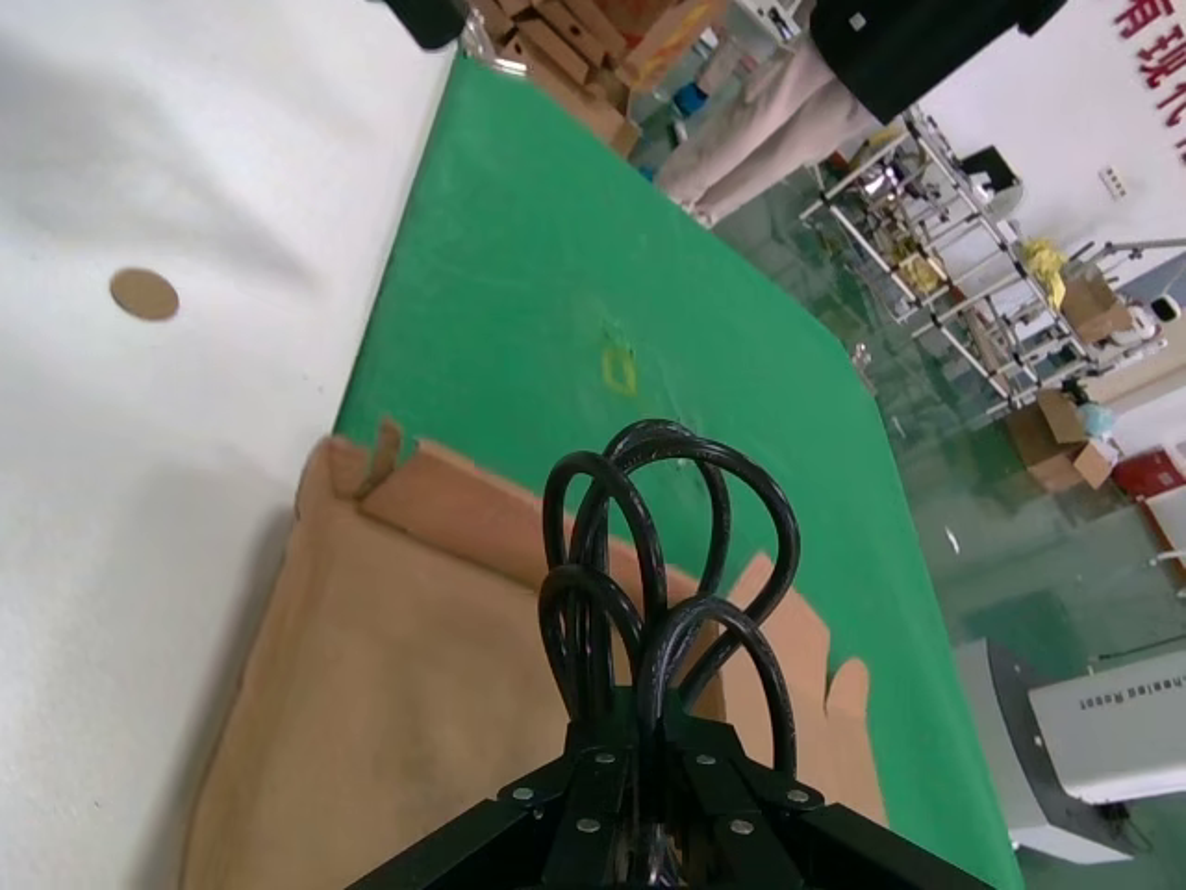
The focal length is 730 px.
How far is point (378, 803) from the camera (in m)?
0.26
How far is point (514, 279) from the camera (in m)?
0.48
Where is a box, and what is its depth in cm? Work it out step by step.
Pixel: (1047, 434)
Edges: (1023, 407), (1093, 487)
Apparent size = sqrt((1093 - 1023)^2 + (487 - 407)^2) = 106 px
True size: about 69.2 cm
Depth = focal length * true size / apparent size = 730 * 69.2 / 106 = 476.6 cm
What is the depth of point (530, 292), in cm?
48.8
